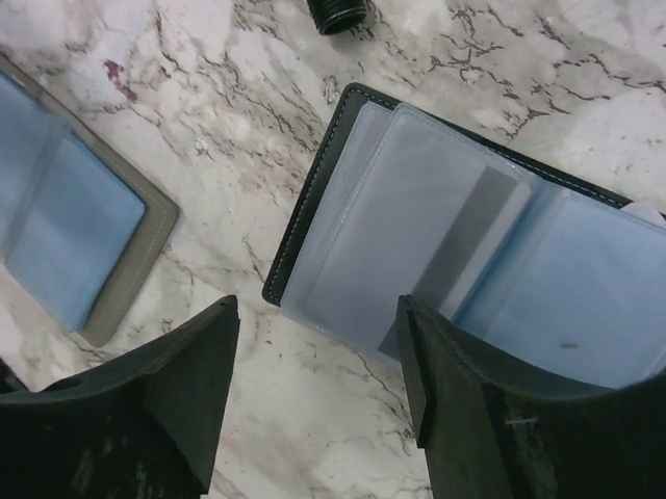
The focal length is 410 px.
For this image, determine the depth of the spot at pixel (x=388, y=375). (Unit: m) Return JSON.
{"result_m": 0.190}
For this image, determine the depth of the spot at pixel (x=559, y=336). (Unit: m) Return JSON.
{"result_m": 0.146}
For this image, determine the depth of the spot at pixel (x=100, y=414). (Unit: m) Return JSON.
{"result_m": 0.064}
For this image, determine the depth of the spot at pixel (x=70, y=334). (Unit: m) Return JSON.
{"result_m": 0.248}
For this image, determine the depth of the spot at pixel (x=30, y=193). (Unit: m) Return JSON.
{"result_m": 0.219}
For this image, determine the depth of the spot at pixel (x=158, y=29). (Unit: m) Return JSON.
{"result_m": 0.188}
